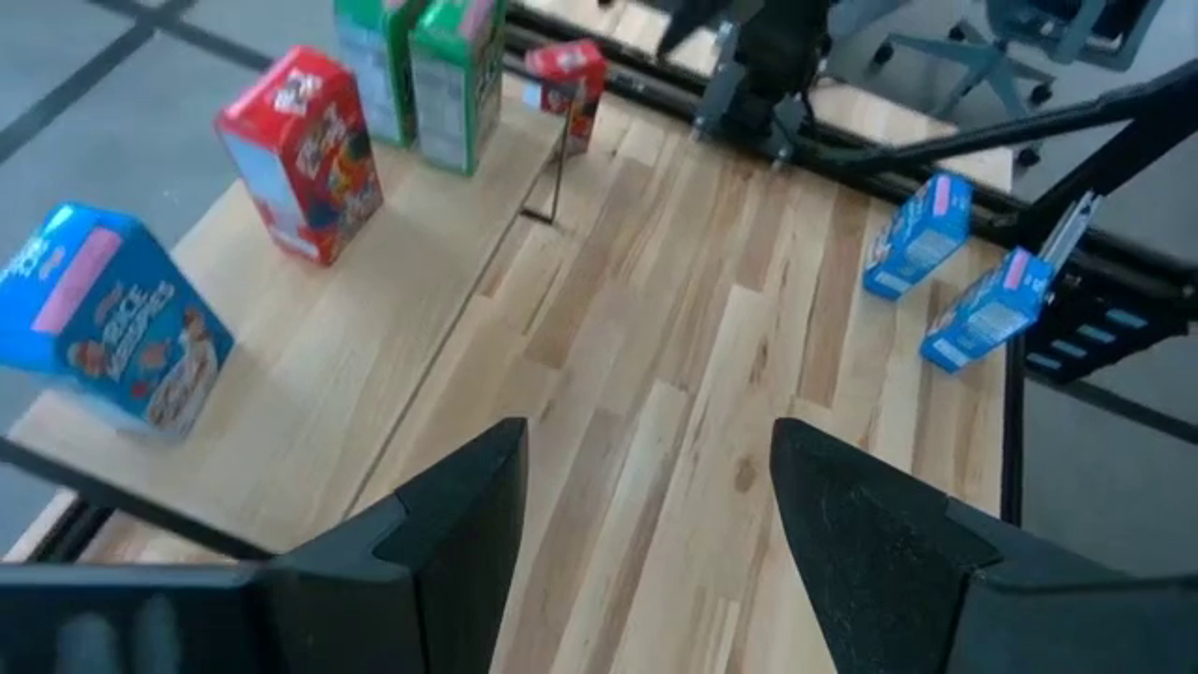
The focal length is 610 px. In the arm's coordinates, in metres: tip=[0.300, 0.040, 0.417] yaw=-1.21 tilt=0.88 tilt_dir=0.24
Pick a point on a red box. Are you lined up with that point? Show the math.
Red box: pixel (292, 124)
Going straight down, the gripper lands at: (541, 635)
Offset right in the image ≈ -0.161 m
Offset up in the image ≈ 0.230 m
Image right, in the arm's axes = (cos(yaw), sin(yaw)) = (cos(-1.21), sin(-1.21)) = (0.353, -0.936)
Image up, in the arm's axes = (-sin(yaw), cos(yaw)) = (0.936, 0.353)
Move = offset right × image right + offset up × image up = -0.161 × (0.353, -0.936) + 0.230 × (0.936, 0.353) = (0.158, 0.232) m
Goal = tip + move = (0.300, 0.040) + (0.158, 0.232) = (0.458, 0.272) m
Distance to move = √(0.158² + 0.232²) = 0.281 m
Lined up (within 0.02 m)? 0.281 ≥ 0.02, so no
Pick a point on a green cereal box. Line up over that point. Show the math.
Green cereal box: pixel (459, 29)
Going straight down, the gripper lands at: (541, 635)
Offset right in the image ≈ -0.081 m
Offset up in the image ≈ 0.320 m
Image right, in the arm's axes = (cos(yaw), sin(yaw)) = (cos(-1.21), sin(-1.21)) = (0.353, -0.936)
Image up, in the arm's axes = (-sin(yaw), cos(yaw)) = (0.936, 0.353)
Move = offset right × image right + offset up × image up = -0.081 × (0.353, -0.936) + 0.320 × (0.936, 0.353) = (0.271, 0.189) m
Goal = tip + move = (0.300, 0.040) + (0.271, 0.189) = (0.571, 0.229) m
Distance to move = √(0.271² + 0.189²) = 0.330 m
Lined up to begin with (within 0.02 m)? 0.330 ≥ 0.02, so no
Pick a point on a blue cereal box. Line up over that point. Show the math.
Blue cereal box: pixel (109, 326)
Going straight down, the gripper lands at: (541, 635)
Offset right in the image ≈ -0.222 m
Offset up in the image ≈ 0.111 m
Image right, in the arm's axes = (cos(yaw), sin(yaw)) = (cos(-1.21), sin(-1.21)) = (0.353, -0.936)
Image up, in the arm's axes = (-sin(yaw), cos(yaw)) = (0.936, 0.353)
Move = offset right × image right + offset up × image up = -0.222 × (0.353, -0.936) + 0.111 × (0.936, 0.353) = (0.026, 0.247) m
Goal = tip + move = (0.300, 0.040) + (0.026, 0.247) = (0.326, 0.287) m
Distance to move = √(0.026² + 0.247²) = 0.248 m
Lined up to begin with (within 0.02 m)? 0.248 ≥ 0.02, so no
